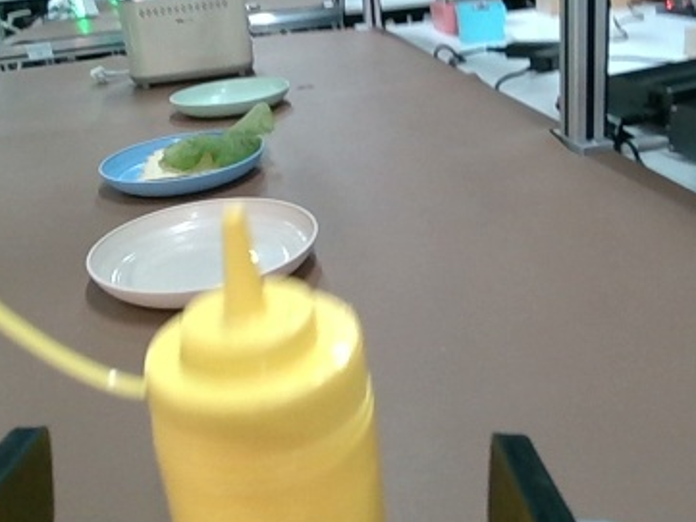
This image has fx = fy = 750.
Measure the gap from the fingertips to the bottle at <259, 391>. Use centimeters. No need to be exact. 2 centimetres from the fingertips.
